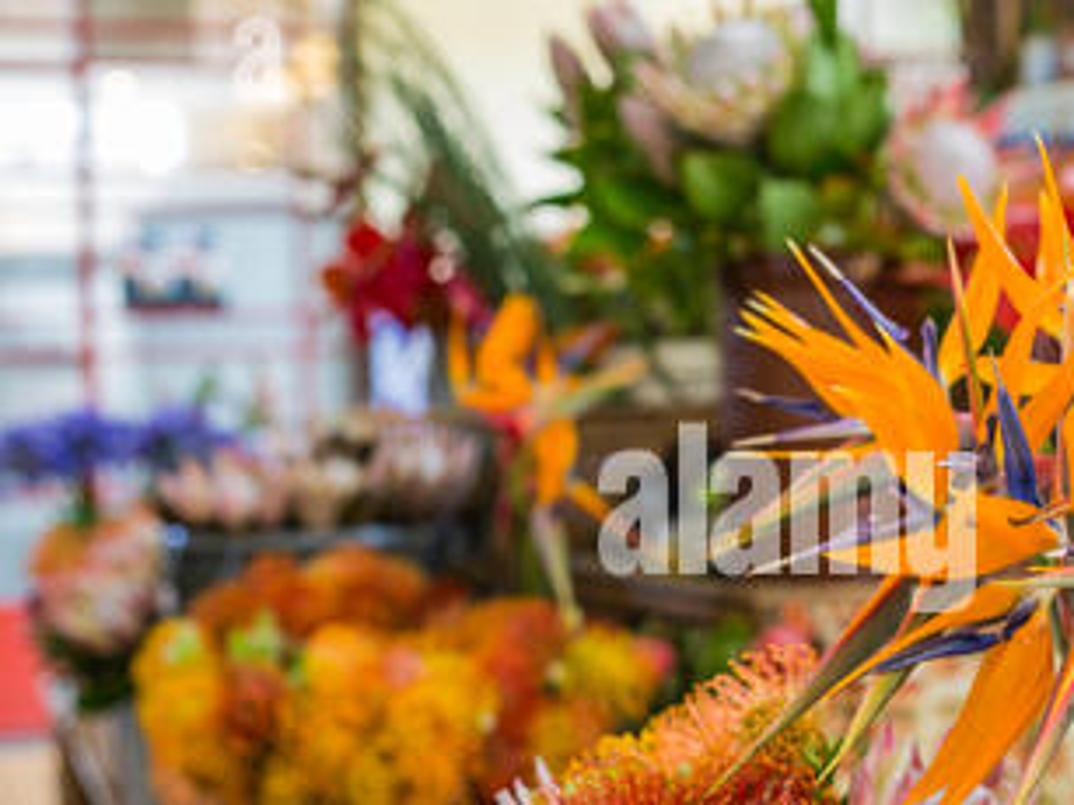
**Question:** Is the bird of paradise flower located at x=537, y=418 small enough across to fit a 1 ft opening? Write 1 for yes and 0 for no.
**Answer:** 1

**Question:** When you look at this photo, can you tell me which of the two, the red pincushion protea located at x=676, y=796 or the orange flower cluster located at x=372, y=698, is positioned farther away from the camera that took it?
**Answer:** orange flower cluster

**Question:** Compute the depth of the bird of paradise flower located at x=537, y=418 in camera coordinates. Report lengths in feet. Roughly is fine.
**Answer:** 8

